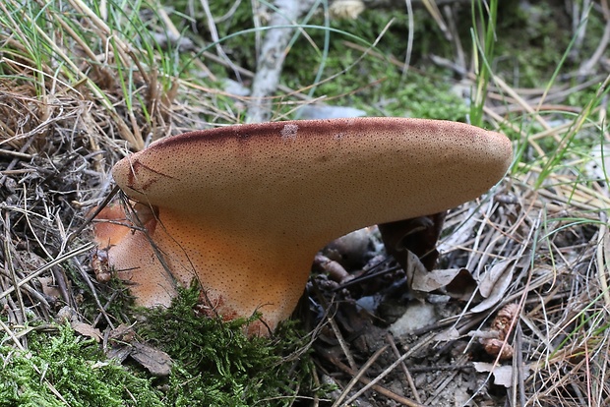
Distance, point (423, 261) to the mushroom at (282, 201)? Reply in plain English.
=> I get 10.1 cm.
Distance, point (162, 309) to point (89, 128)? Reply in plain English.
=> I get 9.5 cm.
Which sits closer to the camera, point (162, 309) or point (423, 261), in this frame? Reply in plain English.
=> That's point (162, 309).
